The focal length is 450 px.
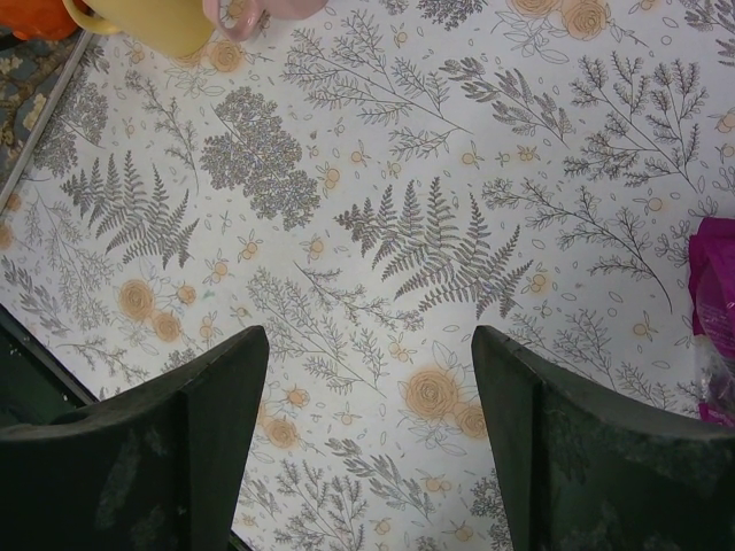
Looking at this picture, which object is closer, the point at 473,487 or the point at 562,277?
the point at 562,277

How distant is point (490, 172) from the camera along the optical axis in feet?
1.112

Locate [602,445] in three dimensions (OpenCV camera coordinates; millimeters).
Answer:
(34, 25, 66)

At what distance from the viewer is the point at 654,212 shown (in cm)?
31.5

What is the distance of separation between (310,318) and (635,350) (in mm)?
253

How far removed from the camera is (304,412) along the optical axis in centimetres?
39.6

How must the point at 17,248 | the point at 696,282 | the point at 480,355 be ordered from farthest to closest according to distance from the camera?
the point at 17,248 → the point at 696,282 → the point at 480,355

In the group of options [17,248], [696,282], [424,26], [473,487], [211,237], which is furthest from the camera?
[17,248]

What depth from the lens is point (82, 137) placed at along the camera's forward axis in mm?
427

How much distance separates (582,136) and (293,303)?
0.261 m

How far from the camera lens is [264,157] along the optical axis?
1.256ft

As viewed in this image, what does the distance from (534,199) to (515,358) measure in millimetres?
253

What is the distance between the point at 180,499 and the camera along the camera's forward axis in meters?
0.085

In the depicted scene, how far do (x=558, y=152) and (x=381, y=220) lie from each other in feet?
0.462

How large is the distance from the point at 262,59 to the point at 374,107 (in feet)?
0.354

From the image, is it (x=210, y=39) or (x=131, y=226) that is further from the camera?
(x=131, y=226)

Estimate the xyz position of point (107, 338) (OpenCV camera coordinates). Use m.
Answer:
(-0.262, 0.057, 0.441)

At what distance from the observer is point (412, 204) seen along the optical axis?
0.356 meters

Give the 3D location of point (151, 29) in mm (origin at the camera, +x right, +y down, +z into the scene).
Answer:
(-171, -195, 345)

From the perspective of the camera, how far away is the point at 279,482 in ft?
1.341

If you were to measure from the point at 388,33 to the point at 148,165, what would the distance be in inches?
9.59

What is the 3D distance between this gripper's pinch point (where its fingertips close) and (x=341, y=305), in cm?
23.0

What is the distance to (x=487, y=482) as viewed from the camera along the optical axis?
361 millimetres

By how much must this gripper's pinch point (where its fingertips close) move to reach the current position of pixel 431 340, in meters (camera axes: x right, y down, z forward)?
(0.049, 0.029, 0.213)

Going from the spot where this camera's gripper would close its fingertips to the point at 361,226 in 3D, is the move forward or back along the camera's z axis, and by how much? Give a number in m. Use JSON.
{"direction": "forward", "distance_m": 0.218}

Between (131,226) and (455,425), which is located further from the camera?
(131,226)

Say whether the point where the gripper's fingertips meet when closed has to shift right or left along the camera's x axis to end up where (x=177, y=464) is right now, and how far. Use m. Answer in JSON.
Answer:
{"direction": "left", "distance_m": 0.034}
